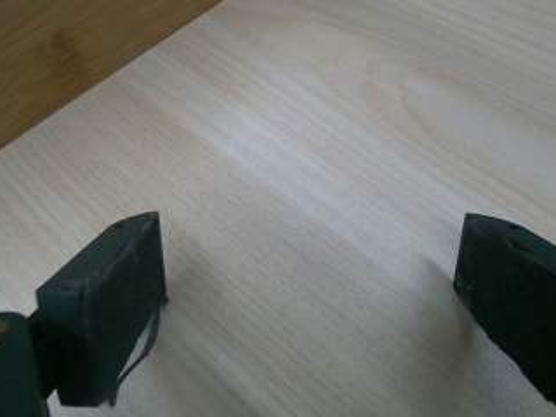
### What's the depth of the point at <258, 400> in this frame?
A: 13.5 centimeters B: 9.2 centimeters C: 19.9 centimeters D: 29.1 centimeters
B: 9.2 centimeters

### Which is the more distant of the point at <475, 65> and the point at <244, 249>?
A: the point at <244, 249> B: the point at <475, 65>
B: the point at <475, 65>

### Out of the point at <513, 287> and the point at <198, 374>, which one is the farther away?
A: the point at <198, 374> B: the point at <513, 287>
A: the point at <198, 374>

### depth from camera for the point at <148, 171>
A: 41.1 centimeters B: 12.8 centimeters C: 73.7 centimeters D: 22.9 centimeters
B: 12.8 centimeters

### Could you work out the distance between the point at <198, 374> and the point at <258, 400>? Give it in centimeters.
1.6 centimeters

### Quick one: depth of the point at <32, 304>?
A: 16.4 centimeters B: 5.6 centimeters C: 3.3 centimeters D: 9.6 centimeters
D: 9.6 centimeters

